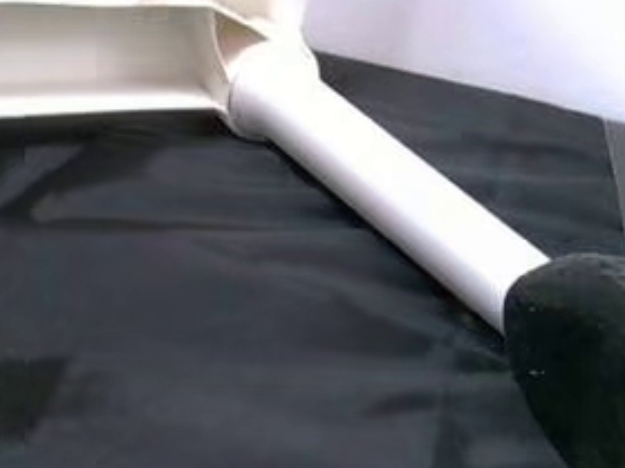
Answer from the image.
| depth reading for the spot at pixel <572, 220> (m) | 0.424 |
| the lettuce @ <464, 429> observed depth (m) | lettuce not found |
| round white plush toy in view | no |
| range the spot at pixel <81, 169> to the corner leg @ <370, 186> (m) | 0.125 |
| farther from lens, the spot at pixel <39, 142> or the spot at pixel <225, 404> | spot at pixel <39, 142> |
